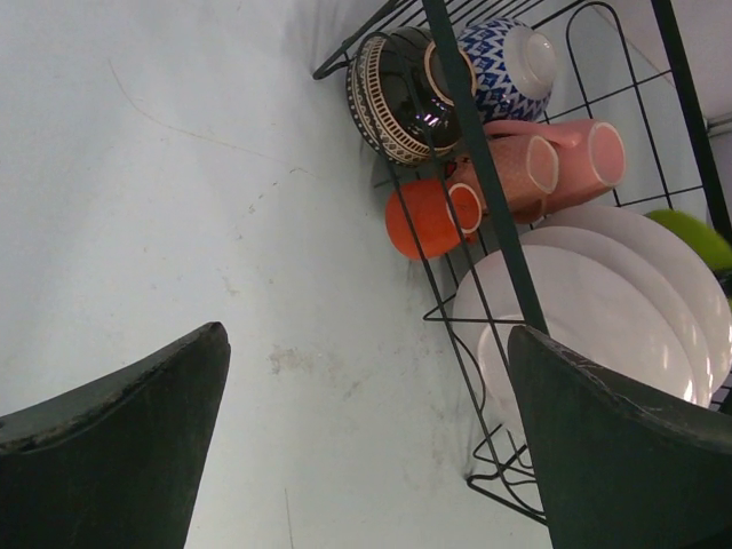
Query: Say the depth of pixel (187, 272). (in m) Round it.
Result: Approximately 0.33 metres
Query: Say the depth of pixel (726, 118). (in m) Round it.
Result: Approximately 0.87 metres
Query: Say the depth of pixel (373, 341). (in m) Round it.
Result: Approximately 0.41 metres
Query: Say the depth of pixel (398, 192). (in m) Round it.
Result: Approximately 0.38 metres
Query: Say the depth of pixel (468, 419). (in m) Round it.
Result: Approximately 0.46 metres
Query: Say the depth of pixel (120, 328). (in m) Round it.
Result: Approximately 0.30 metres
